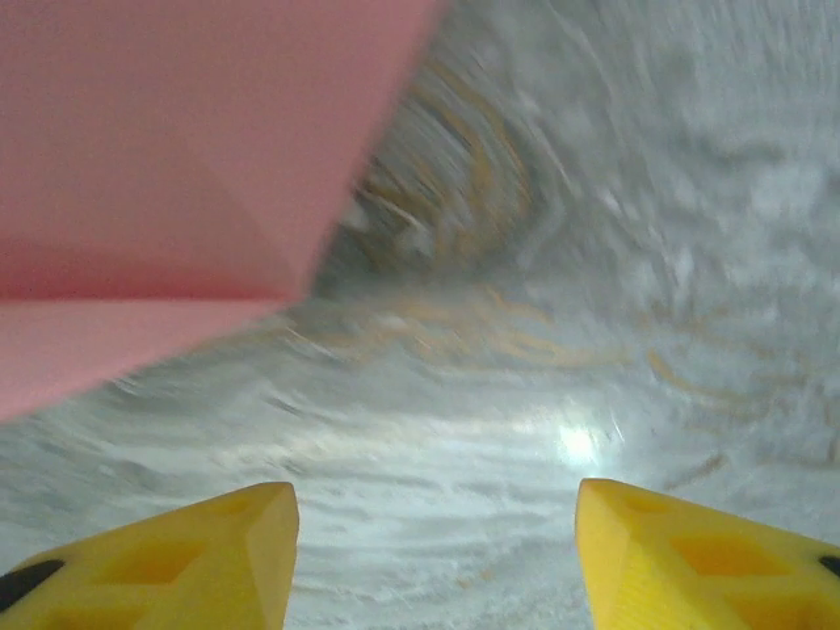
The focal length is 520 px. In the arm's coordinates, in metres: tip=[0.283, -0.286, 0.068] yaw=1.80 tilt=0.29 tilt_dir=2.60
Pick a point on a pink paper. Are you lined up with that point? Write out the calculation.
Pink paper: pixel (188, 138)
Where the gripper would land: (395, 398)
Error right in the image ≈ -0.046 m
Error up in the image ≈ 0.067 m
Image right, in the arm's axes = (cos(yaw), sin(yaw)) = (cos(1.80), sin(1.80)) = (-0.227, 0.974)
Image up, in the arm's axes = (-sin(yaw), cos(yaw)) = (-0.974, -0.227)
Move = error right × image right + error up × image up = -0.046 × (-0.227, 0.974) + 0.067 × (-0.974, -0.227) = (-0.055, -0.060) m
Target = tip + move = (0.283, -0.286) + (-0.055, -0.060) = (0.228, -0.346) m
Distance to move = √((-0.055)² + (-0.060)²) = 0.081 m
Lined up (within 0.02 m)? 0.081 ≥ 0.02, so no
